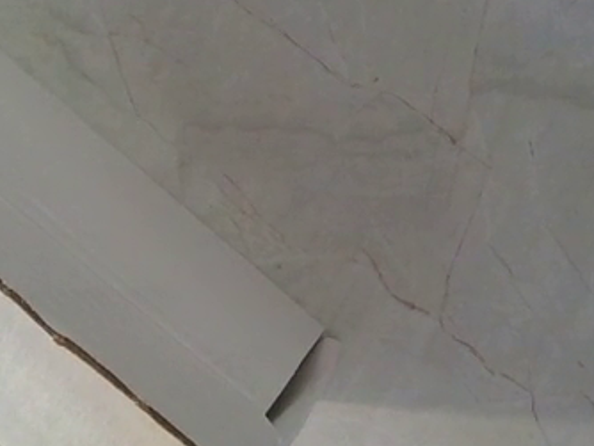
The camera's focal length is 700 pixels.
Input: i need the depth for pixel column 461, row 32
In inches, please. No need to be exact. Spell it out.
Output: nine inches
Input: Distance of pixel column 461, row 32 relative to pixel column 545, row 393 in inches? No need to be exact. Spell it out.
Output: five inches
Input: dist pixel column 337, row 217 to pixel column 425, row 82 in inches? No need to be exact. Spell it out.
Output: two inches
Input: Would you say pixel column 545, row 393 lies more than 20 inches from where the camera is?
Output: no
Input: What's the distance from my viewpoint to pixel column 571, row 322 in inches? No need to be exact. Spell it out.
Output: nine inches
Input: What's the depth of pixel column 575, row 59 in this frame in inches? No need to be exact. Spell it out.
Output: nine inches
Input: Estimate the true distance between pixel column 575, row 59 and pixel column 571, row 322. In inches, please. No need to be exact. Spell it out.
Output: three inches
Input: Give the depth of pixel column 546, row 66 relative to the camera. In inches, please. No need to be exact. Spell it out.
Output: nine inches
